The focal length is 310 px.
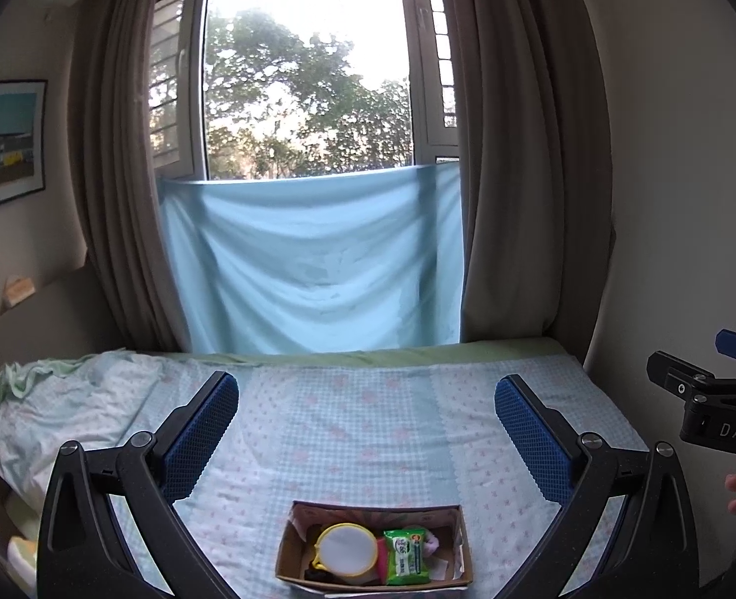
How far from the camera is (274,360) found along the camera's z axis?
1.07 metres

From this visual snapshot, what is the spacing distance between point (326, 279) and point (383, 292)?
239 mm

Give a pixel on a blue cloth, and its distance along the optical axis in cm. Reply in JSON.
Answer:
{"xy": [318, 261], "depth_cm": 119.8}

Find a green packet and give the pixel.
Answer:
(405,554)

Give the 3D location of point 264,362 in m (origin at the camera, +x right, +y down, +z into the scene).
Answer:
(-0.378, 0.230, 1.059)

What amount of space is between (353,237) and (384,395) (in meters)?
0.60

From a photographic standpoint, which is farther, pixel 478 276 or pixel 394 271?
pixel 394 271

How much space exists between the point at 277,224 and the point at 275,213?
0.152 feet

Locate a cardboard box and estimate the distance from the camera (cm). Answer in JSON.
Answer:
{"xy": [460, 542], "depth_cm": 40.1}

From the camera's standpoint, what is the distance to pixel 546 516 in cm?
45.4

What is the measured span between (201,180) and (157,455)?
1.30 meters

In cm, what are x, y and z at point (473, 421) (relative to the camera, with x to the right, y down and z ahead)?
(28.7, 33.5, 75.5)

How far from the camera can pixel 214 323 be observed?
1.33 metres

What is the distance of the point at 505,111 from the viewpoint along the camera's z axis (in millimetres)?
748

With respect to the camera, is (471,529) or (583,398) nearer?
(471,529)

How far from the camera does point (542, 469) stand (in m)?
0.07

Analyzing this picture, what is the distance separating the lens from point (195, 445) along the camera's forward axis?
0.08m

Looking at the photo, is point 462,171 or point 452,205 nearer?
point 462,171

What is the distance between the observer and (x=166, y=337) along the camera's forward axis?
1132mm

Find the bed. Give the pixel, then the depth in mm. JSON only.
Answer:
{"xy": [368, 430], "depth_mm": 772}

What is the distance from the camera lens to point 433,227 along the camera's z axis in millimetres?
1146
